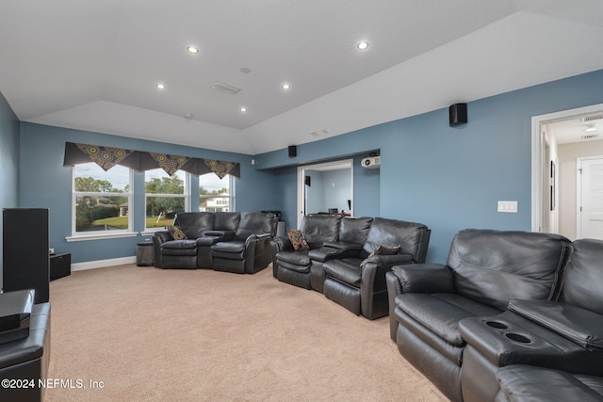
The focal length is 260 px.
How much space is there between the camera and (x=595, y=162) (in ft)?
17.5

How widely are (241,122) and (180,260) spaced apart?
3.07 meters

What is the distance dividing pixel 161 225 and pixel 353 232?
4.26 meters

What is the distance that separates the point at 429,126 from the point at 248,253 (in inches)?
136

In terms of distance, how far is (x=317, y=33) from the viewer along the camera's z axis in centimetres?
255

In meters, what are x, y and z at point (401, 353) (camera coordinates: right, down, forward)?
(0.79, 1.21, 2.06)

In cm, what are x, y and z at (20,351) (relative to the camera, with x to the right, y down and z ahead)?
(-137, 73, 127)

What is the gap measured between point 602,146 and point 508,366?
6.89m

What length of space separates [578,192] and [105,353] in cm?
831

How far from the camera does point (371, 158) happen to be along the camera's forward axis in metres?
4.85

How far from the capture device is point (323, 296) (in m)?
3.42

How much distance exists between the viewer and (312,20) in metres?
2.36

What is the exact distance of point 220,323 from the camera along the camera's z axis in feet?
8.69

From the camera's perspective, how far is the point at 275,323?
265 centimetres

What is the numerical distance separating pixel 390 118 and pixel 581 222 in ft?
16.4

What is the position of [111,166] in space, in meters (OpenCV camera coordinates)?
(-3.63, -0.67, 4.97)

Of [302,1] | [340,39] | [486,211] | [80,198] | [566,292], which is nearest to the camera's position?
[566,292]

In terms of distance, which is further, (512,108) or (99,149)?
(99,149)

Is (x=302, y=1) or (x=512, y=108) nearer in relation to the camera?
(x=302, y=1)

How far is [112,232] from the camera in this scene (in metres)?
5.08

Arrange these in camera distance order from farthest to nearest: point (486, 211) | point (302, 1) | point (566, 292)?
point (486, 211) > point (302, 1) > point (566, 292)

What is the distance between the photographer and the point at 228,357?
2074mm

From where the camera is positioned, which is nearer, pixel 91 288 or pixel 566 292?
pixel 566 292
